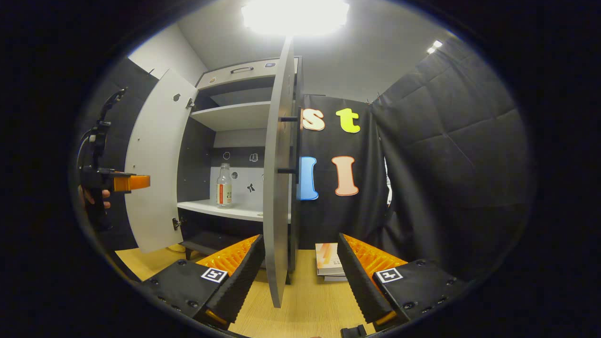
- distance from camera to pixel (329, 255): 20.6 inches
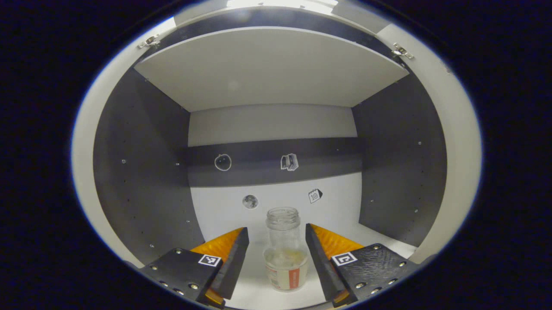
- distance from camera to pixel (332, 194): 14.1 inches
